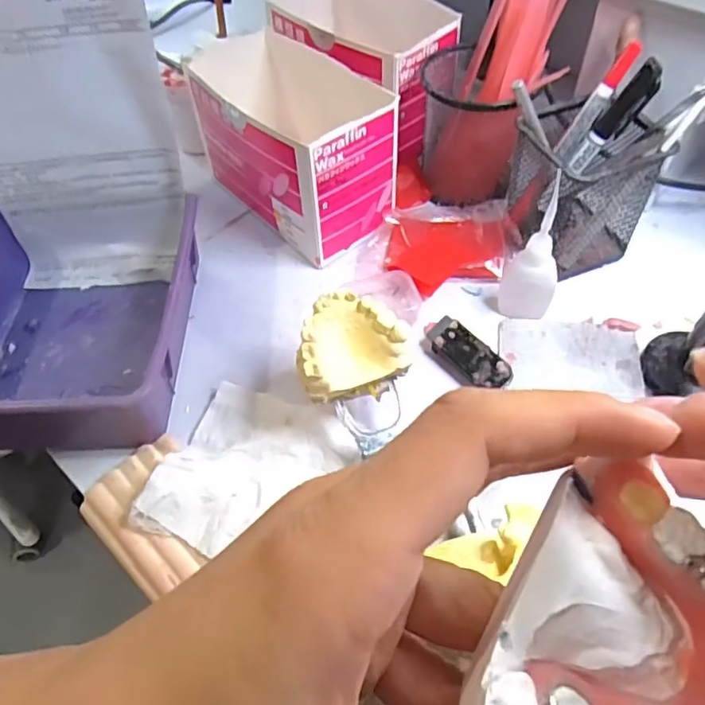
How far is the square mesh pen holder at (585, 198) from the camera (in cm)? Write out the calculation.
Endpoints: (581, 99), (581, 274)
Physical size ≈ 12.1 cm
Apparent size = 274 - 99 = 175 px
Focal length ≈ 580 px
Distance = focal length × physical size / apparent size = 580 × 12.1 / 175 = 40.1 cm
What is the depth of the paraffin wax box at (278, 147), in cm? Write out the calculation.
Endpoints: (312, 49), (312, 265)
Physical size ≈ 16.9 cm
Apparent size = 265 - 49 = 216 px
Distance = focal length × physical size / apparent size = 580 × 16.9 / 216 = 45.4 cm
